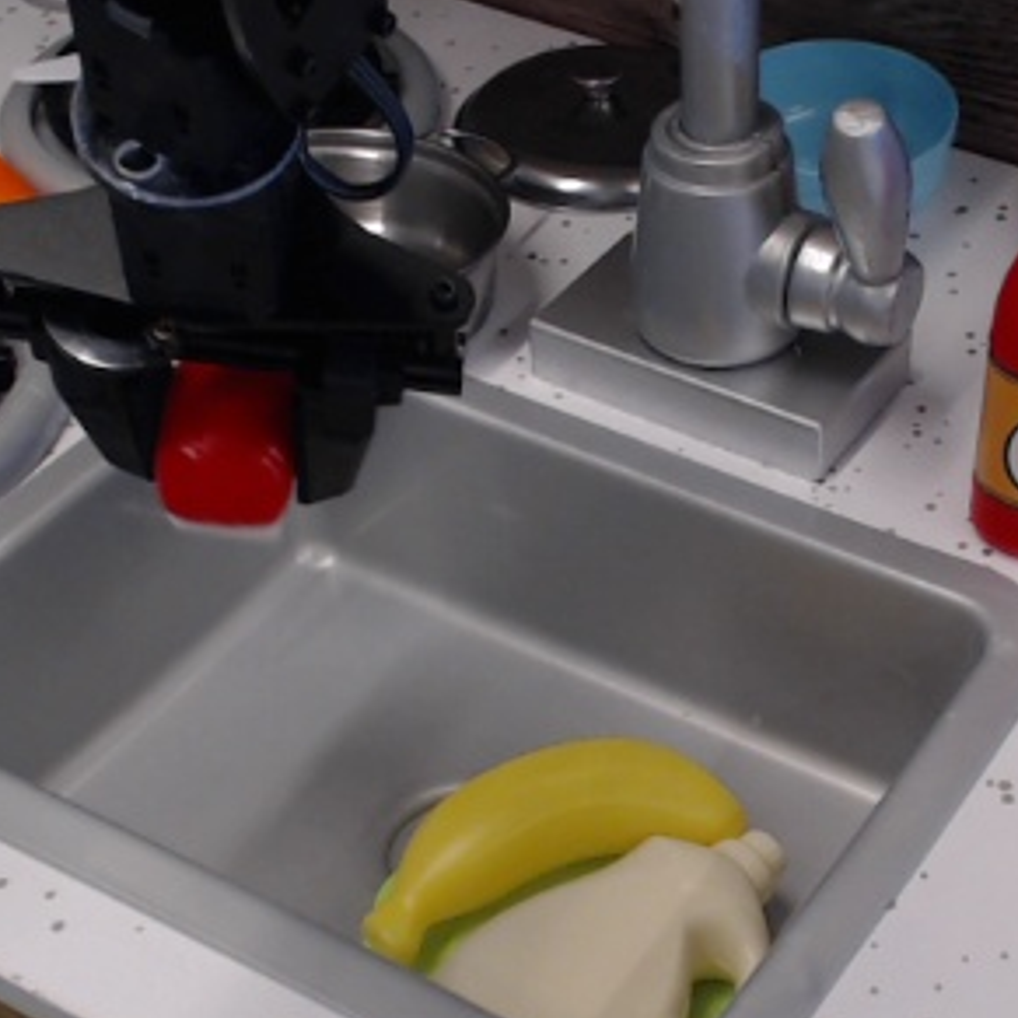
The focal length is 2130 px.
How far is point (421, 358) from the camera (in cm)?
44.1
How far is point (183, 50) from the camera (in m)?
0.345
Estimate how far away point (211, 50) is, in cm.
34.6
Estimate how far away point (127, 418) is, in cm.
46.1
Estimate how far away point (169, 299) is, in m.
0.413
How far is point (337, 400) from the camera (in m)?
0.436
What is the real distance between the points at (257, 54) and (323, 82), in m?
0.029
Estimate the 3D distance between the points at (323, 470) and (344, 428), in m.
0.021
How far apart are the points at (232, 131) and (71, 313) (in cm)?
8.0
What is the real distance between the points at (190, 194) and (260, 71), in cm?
3.6
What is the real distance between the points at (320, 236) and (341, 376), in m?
0.028
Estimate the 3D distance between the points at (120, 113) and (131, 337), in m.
0.075
